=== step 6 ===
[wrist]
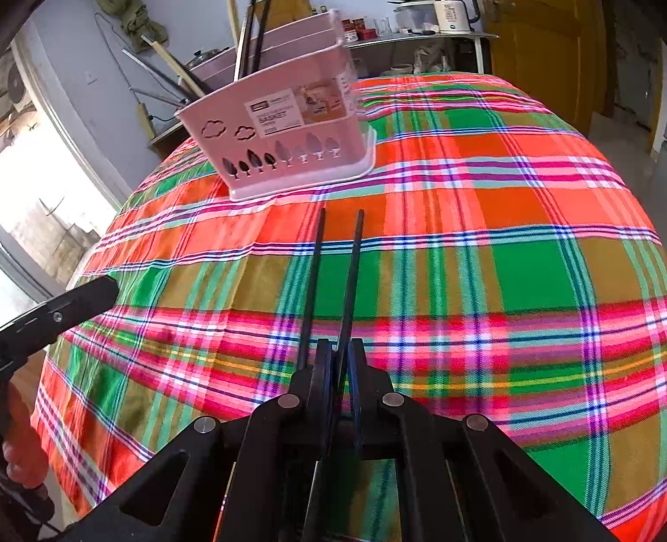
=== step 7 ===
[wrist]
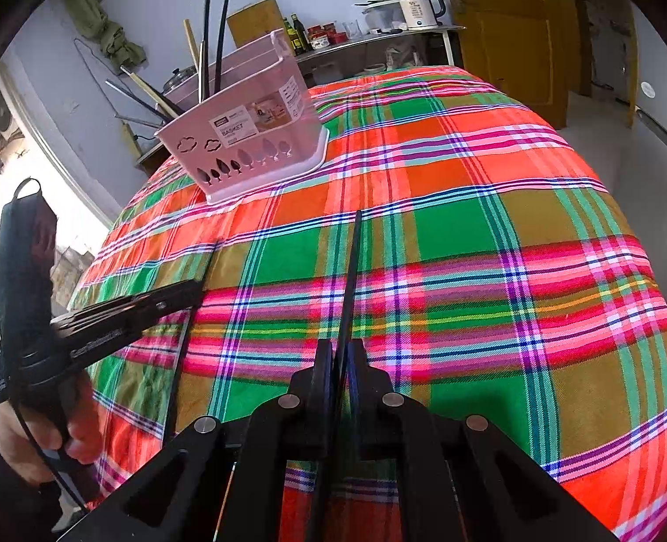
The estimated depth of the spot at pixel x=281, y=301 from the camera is 163 mm.
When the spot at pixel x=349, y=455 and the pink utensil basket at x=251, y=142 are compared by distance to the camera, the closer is the spot at pixel x=349, y=455.
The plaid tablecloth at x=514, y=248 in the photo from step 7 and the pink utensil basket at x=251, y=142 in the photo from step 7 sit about 228 mm from each other.
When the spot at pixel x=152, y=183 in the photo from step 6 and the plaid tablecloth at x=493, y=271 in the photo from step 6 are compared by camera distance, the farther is the spot at pixel x=152, y=183 in the photo from step 6.
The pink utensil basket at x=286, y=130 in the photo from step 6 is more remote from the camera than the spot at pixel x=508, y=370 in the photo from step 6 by 92 mm.
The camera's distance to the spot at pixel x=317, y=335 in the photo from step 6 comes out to 137 mm.
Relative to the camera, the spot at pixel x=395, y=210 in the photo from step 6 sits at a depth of 174 mm.
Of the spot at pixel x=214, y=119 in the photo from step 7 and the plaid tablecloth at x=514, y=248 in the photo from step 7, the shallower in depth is the plaid tablecloth at x=514, y=248 in the photo from step 7.
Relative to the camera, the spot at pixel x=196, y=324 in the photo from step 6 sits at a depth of 169 mm.
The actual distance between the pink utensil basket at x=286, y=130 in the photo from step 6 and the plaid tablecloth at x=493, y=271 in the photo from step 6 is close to 173 mm.
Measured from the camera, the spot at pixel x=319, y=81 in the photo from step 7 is 1275 mm away.
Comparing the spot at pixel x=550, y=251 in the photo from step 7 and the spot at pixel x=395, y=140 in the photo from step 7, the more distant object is the spot at pixel x=395, y=140 in the photo from step 7.
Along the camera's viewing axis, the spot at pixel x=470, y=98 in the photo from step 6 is 239 mm out.
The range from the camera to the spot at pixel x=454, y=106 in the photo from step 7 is 230 mm.
